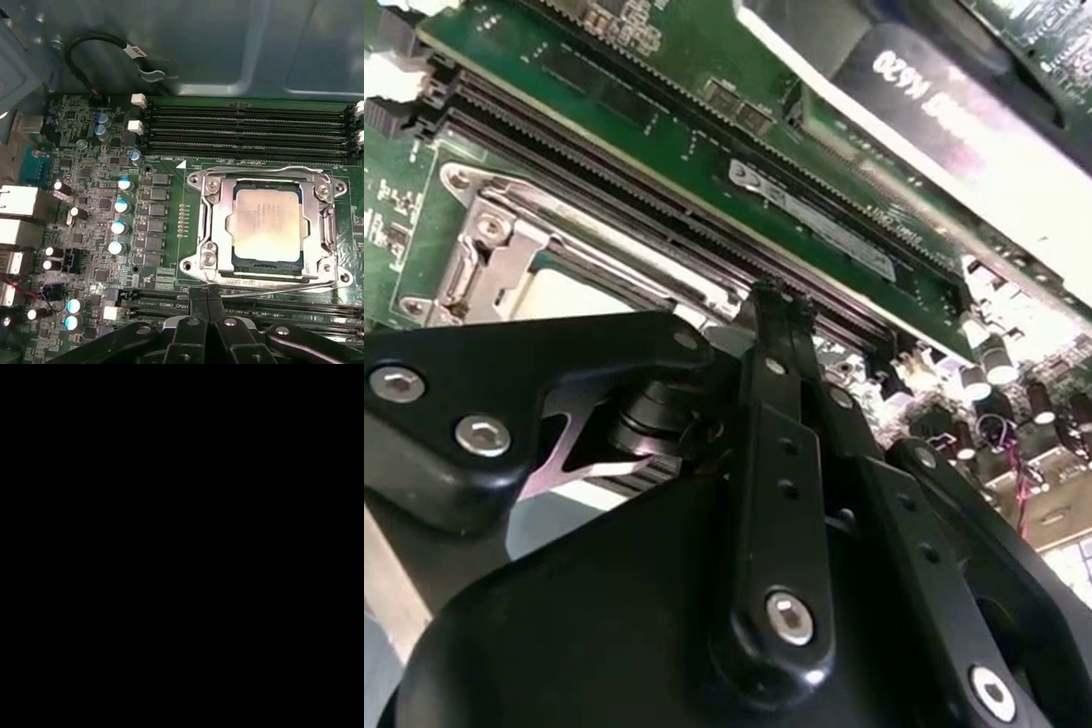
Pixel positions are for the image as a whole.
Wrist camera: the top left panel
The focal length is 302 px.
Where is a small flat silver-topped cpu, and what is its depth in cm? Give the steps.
Pixel: (268, 224)
Endpoints: (264, 189), (264, 261)
Size in the image = 261 - 189 = 72 px
Actual size ≈ 4.3 cm
Distance = focal length * actual size / size in the image = 302 * 4.3 / 72 = 18.0 cm
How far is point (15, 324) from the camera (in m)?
0.18
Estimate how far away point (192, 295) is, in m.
0.14
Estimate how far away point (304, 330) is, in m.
0.10
